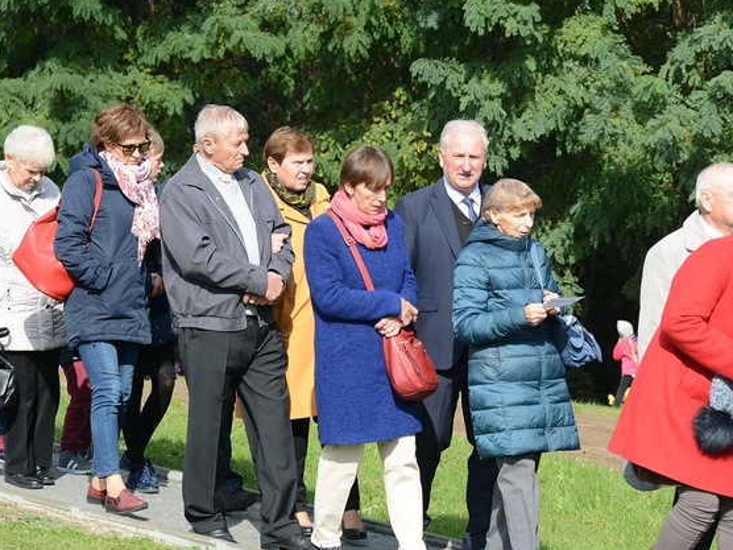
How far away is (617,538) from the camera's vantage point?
14223 millimetres

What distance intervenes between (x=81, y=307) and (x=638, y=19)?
27.9 m

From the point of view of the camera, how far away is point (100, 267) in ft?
40.0

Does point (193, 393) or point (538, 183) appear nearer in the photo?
point (193, 393)

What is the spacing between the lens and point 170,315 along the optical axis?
13195mm

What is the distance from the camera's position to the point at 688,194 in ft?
110

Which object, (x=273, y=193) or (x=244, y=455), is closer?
(x=273, y=193)

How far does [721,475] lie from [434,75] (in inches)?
971

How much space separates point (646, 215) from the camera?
3496 cm

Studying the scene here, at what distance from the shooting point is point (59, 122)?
3440 cm

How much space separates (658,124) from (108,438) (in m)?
20.0

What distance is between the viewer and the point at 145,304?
12.5 m

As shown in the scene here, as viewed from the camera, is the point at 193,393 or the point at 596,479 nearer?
the point at 193,393

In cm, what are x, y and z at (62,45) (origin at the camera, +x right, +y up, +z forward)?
(-472, 357, 3596)

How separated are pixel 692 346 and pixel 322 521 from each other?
2570mm

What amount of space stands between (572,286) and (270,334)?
82.6 ft

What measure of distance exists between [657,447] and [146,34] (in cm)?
2819

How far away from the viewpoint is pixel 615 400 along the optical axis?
38.2 meters

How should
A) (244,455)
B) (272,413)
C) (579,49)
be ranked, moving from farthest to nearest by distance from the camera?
(579,49)
(244,455)
(272,413)

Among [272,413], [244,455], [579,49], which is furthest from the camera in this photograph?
[579,49]

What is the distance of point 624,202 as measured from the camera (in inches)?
1373

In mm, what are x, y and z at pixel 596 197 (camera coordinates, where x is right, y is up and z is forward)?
(3504, 1185, 35314)

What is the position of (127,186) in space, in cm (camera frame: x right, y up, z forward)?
(-128, 47, 1235)
